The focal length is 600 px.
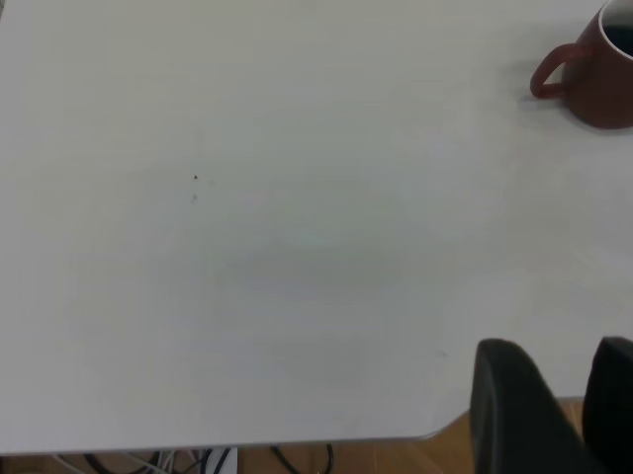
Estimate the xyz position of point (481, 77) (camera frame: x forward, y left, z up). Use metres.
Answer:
(0.588, -0.152, 0.161)

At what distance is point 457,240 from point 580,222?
10.4cm

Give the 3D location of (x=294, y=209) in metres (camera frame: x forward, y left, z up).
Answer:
(0.532, 0.026, 0.030)

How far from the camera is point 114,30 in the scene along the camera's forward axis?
0.633 meters

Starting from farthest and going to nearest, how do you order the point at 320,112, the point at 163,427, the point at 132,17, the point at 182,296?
the point at 132,17 > the point at 320,112 > the point at 182,296 > the point at 163,427

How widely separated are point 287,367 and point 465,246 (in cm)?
17.9

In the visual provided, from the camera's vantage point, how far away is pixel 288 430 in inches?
17.74

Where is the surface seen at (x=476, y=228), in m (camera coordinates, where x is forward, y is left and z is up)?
(0.517, -0.130, 0.013)

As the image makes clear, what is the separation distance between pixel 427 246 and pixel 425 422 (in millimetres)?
145

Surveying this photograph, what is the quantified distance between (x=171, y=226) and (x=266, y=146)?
115 millimetres

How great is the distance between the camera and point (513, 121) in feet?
1.848

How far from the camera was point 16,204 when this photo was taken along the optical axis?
0.545 meters

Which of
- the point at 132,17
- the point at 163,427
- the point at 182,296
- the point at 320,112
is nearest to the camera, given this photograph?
the point at 163,427

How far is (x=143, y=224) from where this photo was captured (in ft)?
1.743

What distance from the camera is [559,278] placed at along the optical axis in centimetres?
49.4

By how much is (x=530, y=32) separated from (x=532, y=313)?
30.0cm

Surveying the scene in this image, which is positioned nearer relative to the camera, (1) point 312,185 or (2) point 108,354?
(2) point 108,354

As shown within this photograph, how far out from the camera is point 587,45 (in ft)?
1.670

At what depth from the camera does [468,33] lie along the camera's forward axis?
61.3 cm

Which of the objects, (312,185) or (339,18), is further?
(339,18)

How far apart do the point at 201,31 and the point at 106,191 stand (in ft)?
0.664

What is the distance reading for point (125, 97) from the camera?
1.948 ft
